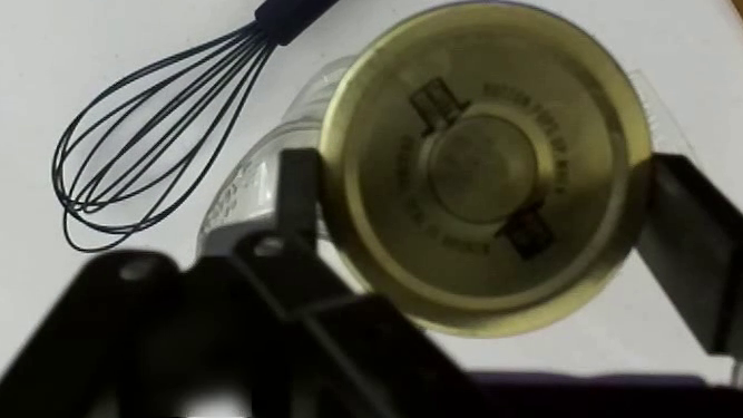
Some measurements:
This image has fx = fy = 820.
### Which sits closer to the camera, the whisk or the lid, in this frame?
the lid

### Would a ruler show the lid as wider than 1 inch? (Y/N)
Y

